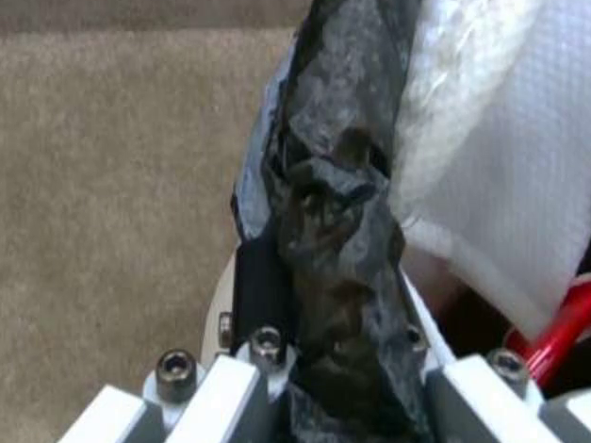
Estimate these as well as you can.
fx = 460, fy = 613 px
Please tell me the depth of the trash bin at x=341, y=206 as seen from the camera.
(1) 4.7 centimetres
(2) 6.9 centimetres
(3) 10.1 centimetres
(3) 10.1 centimetres
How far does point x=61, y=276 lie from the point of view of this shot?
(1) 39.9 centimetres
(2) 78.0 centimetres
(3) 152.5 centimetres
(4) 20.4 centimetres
(1) 39.9 centimetres
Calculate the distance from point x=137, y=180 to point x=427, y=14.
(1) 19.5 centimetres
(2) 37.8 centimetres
(2) 37.8 centimetres
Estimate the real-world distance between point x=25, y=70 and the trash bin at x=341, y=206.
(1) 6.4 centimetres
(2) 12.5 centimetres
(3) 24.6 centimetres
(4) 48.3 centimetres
(4) 48.3 centimetres
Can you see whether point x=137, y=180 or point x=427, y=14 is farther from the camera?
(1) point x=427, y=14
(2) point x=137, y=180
(2) point x=137, y=180
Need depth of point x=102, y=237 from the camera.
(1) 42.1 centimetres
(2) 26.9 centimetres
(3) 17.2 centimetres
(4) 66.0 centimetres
(1) 42.1 centimetres
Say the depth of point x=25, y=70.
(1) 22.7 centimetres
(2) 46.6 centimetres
(2) 46.6 centimetres
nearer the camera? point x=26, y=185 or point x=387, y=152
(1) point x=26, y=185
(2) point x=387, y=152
(2) point x=387, y=152
